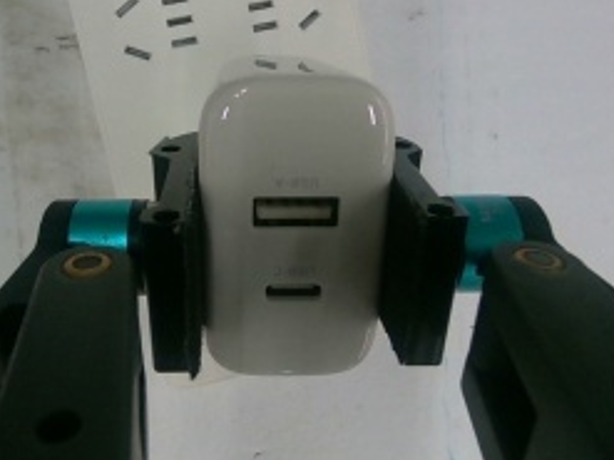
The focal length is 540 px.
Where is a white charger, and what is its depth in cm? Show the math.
Location: (294, 128)
Opposite edges: (205, 216), (386, 216)
Span in the image = 386 - 205 = 181 px
Physical span ≈ 3.1 cm
Distance from the camera = focal length * physical span / span in the image = 540 * 3.1 / 181 = 9.2 cm
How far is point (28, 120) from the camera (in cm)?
18.5
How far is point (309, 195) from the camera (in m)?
0.09
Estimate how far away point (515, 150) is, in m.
0.21
